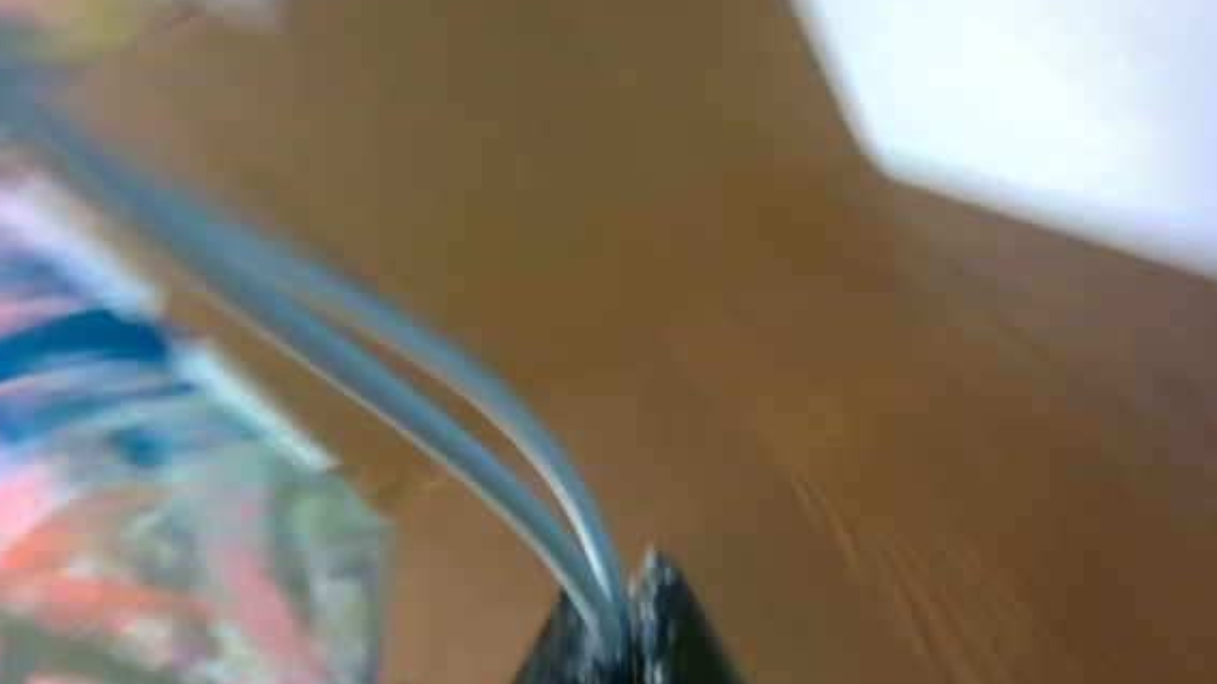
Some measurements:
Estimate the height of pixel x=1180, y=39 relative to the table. 15.8 cm
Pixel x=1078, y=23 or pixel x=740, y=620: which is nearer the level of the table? pixel x=740, y=620
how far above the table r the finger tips 35.2 cm
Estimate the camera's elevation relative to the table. 42.2 cm
